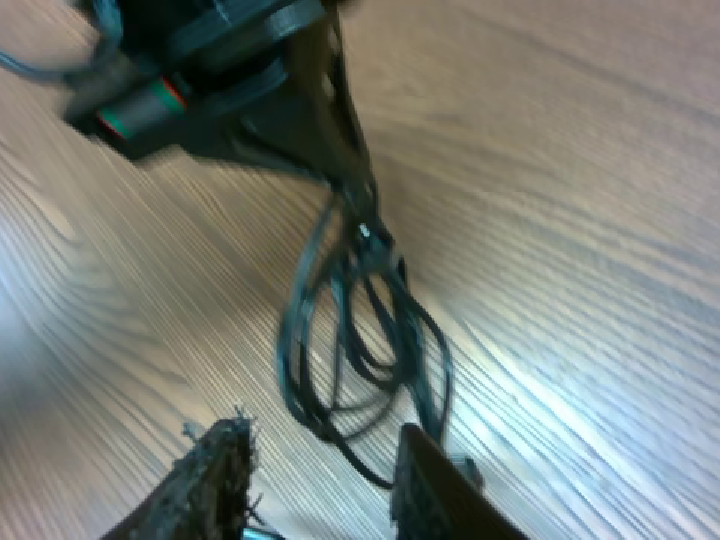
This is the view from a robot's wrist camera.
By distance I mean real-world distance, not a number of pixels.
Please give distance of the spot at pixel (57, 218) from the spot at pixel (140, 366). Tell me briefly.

About 187 millimeters.

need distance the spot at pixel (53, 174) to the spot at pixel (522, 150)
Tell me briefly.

Roughly 435 millimeters.

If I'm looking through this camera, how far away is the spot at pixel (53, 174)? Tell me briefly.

Maybe 463 millimeters.

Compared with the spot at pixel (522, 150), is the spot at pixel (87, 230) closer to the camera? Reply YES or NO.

NO

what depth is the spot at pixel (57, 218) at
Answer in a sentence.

The camera is 440 millimeters from the spot at pixel (57, 218).

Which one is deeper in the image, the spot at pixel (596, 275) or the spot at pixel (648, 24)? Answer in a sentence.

I'd go with the spot at pixel (648, 24).

